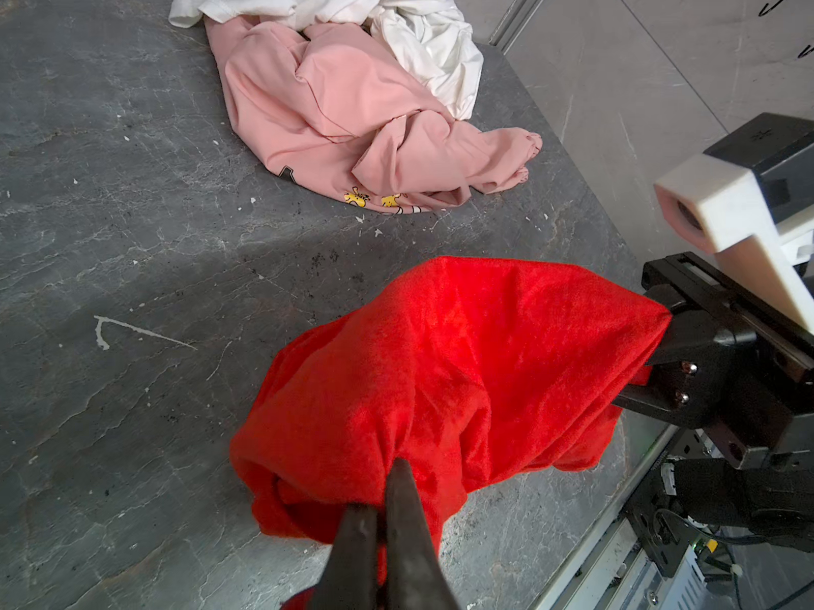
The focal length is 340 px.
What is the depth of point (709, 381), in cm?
17.5
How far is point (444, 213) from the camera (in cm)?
44.5
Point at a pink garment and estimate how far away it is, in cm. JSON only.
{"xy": [338, 119], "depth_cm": 34.4}
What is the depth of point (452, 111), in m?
0.487
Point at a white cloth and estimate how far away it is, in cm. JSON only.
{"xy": [423, 28], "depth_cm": 45.3}
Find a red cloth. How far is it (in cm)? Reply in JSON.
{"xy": [518, 333], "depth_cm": 18.1}
